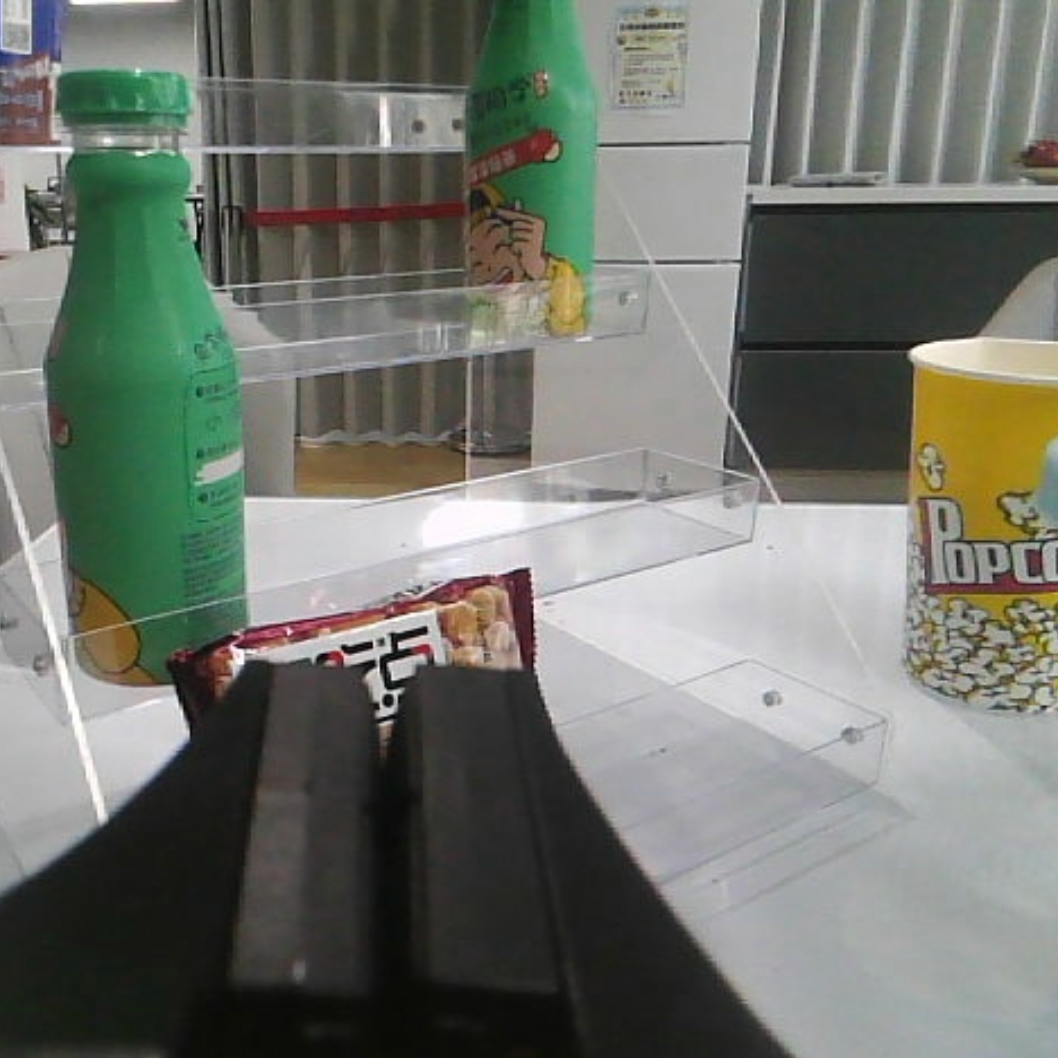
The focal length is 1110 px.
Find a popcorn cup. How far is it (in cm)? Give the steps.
Pixel: (1002, 582)
Endpoints: (1004, 710), (1010, 340)
Size in pixels = sqrt((1010 - 1004)^2 + (710 - 340)^2) = 370 px
Actual size: about 19.9 cm
Depth = focal length * actual size / size in pixels = 1110 * 19.9 / 370 = 59.7 cm
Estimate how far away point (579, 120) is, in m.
0.53
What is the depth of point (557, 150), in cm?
52.3
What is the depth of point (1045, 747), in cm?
54.1
